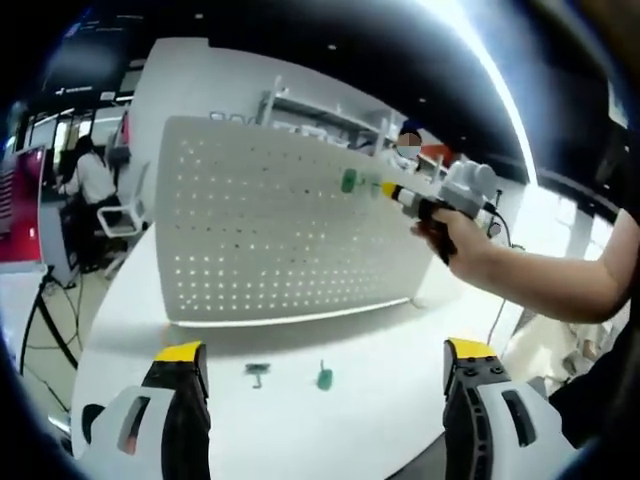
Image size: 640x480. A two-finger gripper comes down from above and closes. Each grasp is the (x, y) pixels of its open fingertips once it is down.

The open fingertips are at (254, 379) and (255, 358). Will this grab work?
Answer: Yes

